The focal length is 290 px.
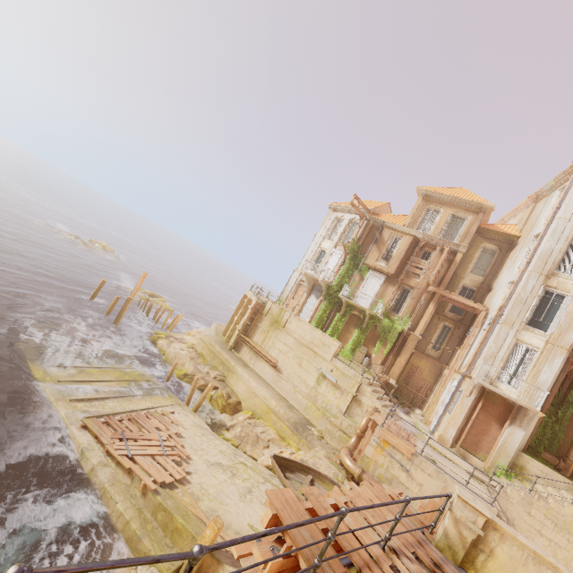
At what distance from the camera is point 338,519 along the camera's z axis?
365 cm

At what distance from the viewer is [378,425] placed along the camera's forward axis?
14898mm

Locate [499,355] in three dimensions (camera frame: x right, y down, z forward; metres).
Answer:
(13.23, 4.32, 17.83)

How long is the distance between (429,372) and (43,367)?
87.1ft

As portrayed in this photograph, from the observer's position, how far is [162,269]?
252 feet

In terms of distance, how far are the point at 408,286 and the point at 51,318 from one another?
96.3 ft

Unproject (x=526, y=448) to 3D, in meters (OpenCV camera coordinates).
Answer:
(14.54, 9.83, 17.33)

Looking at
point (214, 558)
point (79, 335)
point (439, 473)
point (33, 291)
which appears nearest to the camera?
point (214, 558)

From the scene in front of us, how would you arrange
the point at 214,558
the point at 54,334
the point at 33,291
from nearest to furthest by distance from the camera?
the point at 214,558 → the point at 54,334 → the point at 33,291

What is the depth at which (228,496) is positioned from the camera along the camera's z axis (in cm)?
1179

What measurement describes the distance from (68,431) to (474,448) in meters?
21.5

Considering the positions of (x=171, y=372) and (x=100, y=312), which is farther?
(x=100, y=312)

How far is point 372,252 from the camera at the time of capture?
88.1 feet

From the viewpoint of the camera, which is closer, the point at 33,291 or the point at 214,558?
the point at 214,558

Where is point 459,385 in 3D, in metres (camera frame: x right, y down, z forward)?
(11.29, 6.45, 18.67)

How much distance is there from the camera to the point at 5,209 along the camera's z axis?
48.3 m

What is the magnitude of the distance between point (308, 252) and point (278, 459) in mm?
21862

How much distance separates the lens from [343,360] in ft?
73.1

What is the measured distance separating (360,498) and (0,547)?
34.9ft

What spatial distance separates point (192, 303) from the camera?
56781 mm

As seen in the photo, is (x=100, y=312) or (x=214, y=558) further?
(x=100, y=312)

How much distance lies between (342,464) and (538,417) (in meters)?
11.8

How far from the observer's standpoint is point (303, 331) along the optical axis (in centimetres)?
2283
